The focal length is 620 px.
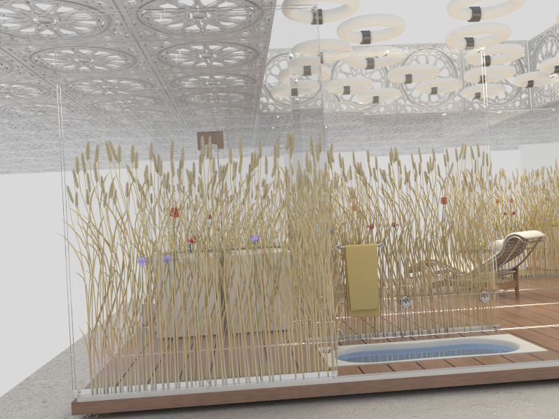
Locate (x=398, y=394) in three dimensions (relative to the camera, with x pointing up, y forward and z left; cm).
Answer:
(-132, 442, -84)

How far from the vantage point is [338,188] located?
18.3 ft

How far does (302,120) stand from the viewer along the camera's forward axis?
170 inches

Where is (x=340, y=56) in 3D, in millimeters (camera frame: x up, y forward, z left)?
(1380, 5603, -550)

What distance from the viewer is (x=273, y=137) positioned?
4299 mm

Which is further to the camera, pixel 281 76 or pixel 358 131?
pixel 358 131

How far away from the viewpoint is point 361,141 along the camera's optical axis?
561 cm

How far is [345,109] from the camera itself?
5600 millimetres

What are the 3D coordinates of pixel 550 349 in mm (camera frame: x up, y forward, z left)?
(-1088, 4784, -2099)

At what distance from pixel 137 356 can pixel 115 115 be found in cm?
164

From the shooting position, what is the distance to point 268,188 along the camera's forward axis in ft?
14.1

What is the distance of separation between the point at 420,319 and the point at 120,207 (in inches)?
114

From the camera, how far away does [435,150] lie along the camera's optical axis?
565 cm

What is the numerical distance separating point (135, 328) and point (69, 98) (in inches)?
63.9

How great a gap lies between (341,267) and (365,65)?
1.83m

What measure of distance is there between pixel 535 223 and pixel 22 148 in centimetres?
954

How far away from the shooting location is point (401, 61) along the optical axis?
564cm

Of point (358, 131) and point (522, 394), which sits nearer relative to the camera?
point (522, 394)

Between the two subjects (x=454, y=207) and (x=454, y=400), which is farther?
(x=454, y=207)

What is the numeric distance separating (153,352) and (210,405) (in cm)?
59

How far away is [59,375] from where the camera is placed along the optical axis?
557cm
